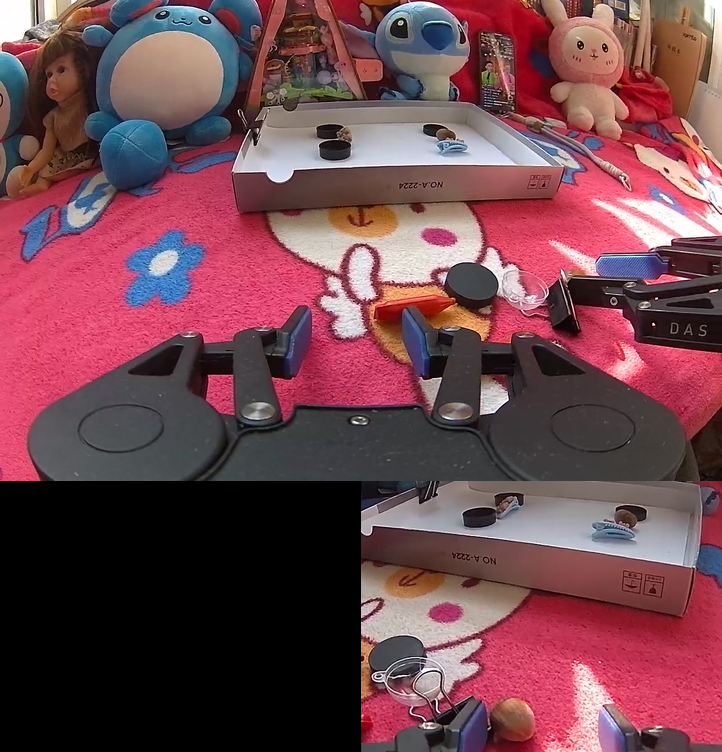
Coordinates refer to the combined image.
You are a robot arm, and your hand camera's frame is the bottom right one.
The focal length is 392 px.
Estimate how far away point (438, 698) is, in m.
0.19
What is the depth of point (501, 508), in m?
0.39
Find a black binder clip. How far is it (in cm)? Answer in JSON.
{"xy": [428, 486], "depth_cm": 41.8}
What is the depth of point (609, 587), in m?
0.25
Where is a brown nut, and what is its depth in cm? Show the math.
Location: (512, 727)
Edge pixels: (512, 697), (512, 741)
Apparent size = 741 - 697 = 44 px
Physical size ~ 2.0 cm
Distance from the camera = focal length * physical size / apparent size = 392 * 2.0 / 44 = 17.8 cm
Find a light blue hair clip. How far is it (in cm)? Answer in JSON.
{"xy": [612, 528], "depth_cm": 33.8}
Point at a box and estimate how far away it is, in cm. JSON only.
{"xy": [526, 574], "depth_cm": 26.8}
